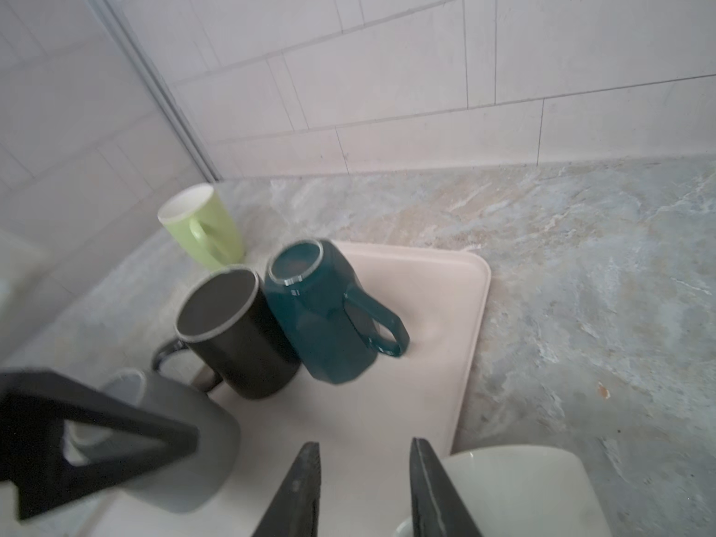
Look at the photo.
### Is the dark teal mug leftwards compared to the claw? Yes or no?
yes

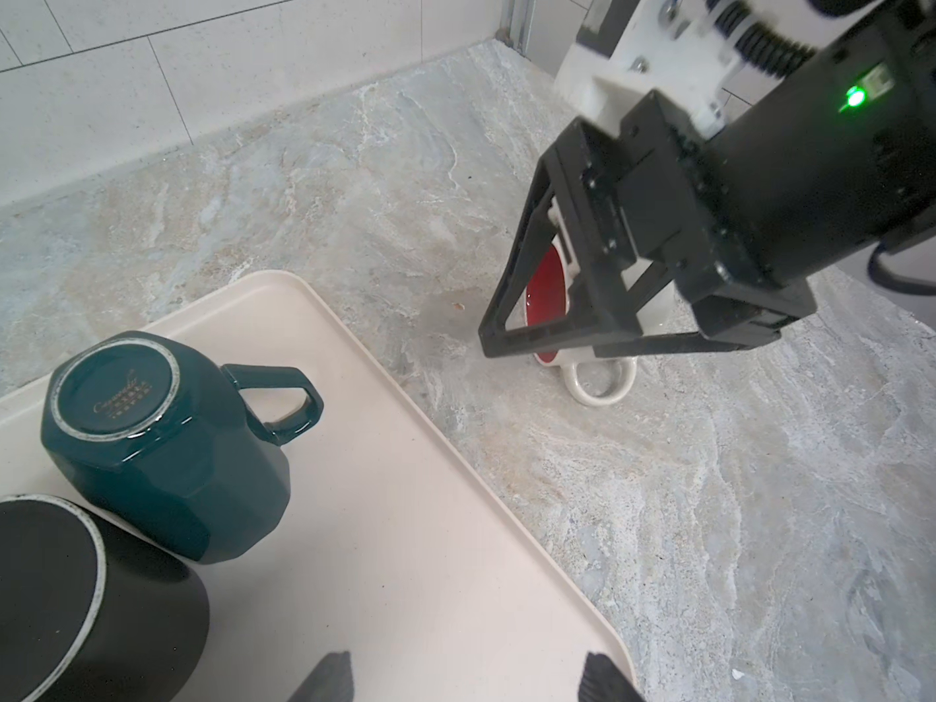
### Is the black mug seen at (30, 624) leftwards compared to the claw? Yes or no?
yes

